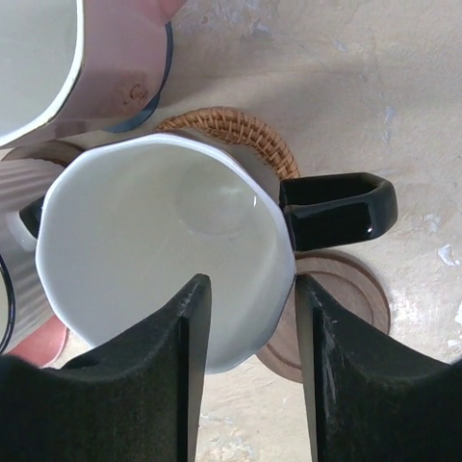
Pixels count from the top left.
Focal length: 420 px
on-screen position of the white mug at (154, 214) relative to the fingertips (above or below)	Above.
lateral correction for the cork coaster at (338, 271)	Right 4.9 centimetres.
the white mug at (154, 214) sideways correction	Left 4.4 centimetres.
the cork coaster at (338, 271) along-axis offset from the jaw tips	5.6 centimetres.
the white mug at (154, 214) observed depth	18.7 centimetres.
